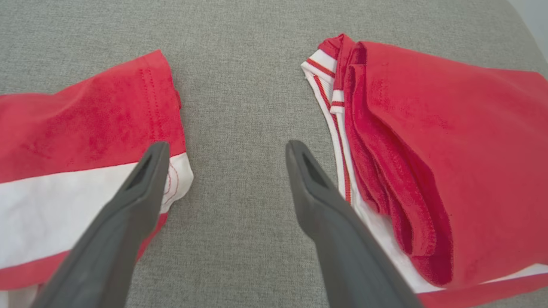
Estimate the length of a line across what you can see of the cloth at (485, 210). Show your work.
Actual size ≈ 14.9 cm
Edge pixels: (439, 57), (511, 295)
Size in the image = √((511 − 439)² + (295 − 57)²) = 249 px
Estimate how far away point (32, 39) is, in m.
0.23
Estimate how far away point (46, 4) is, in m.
0.25
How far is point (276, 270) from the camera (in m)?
0.16
